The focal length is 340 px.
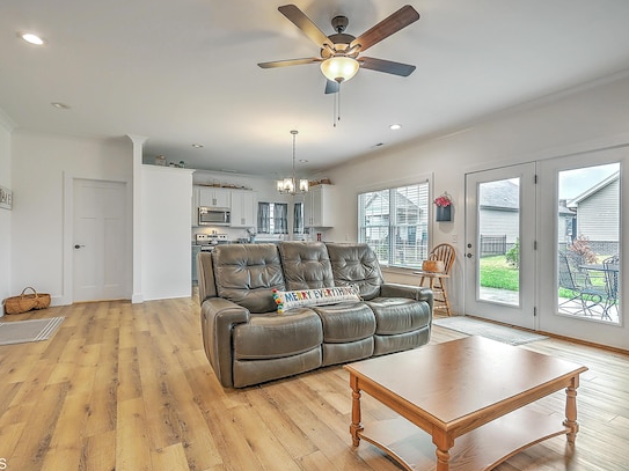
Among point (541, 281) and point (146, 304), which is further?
point (146, 304)

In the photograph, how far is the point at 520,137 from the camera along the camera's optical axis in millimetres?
4056

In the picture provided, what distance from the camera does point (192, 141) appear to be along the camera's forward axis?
553cm

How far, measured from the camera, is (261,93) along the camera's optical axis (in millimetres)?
3648

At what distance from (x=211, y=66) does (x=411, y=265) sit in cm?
417

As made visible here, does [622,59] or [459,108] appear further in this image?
[459,108]

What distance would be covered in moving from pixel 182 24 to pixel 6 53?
1.70 m

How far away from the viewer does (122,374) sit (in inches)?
107

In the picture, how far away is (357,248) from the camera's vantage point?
3.86 meters

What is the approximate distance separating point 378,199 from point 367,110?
2472 mm

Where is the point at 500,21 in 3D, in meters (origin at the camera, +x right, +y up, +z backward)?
(1.32, 1.51, -2.41)

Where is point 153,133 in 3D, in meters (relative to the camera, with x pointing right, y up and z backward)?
(-2.41, 1.52, -5.12)

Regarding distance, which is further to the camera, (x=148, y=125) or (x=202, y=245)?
(x=202, y=245)

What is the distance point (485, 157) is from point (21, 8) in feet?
15.7

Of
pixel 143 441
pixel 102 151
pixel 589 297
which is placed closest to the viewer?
pixel 143 441

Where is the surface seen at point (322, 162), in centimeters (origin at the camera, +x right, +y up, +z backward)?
(17, 153, -715)

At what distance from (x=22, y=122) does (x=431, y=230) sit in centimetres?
601

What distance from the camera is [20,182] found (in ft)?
16.7

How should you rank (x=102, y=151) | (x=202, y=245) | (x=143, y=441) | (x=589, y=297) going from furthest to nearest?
(x=202, y=245) > (x=102, y=151) > (x=589, y=297) > (x=143, y=441)

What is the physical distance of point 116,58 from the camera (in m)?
2.96

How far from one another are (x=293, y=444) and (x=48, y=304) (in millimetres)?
5018

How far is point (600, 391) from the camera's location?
2407 millimetres

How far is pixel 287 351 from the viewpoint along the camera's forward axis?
254 cm
